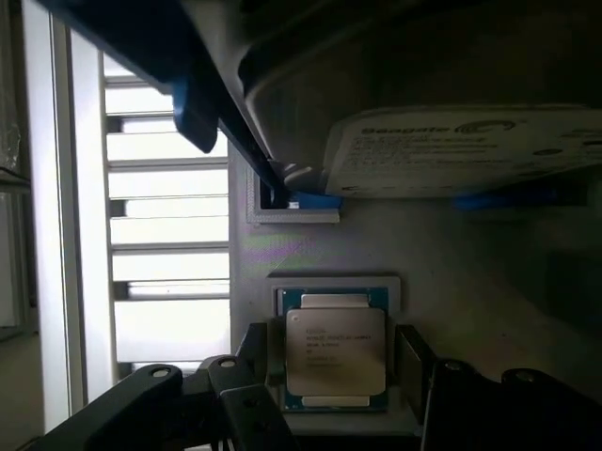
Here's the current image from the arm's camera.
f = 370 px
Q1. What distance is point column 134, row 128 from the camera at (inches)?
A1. Roughly 7 in.

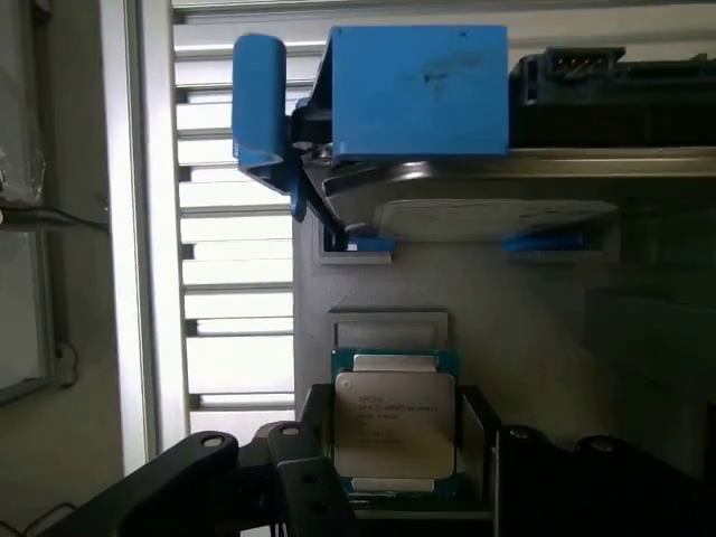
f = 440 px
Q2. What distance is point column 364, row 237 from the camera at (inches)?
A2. Roughly 8 in.

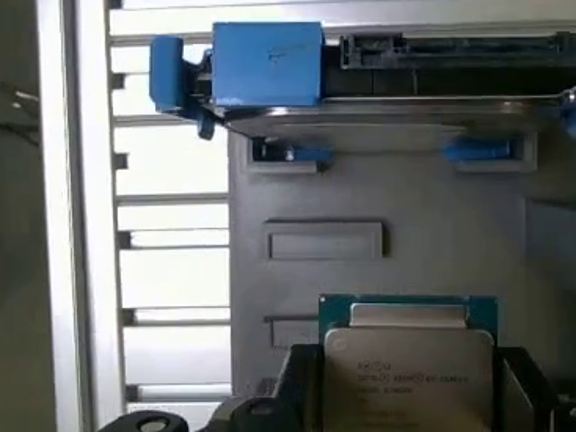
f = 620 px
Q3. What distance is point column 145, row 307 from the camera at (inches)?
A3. Roughly 13 in.

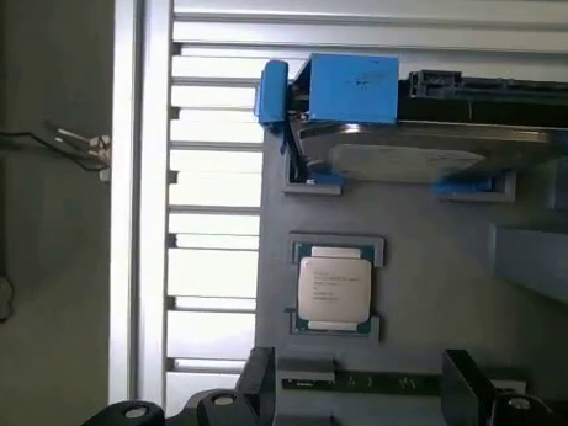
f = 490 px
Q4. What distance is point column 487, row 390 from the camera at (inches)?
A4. Roughly 4 in.

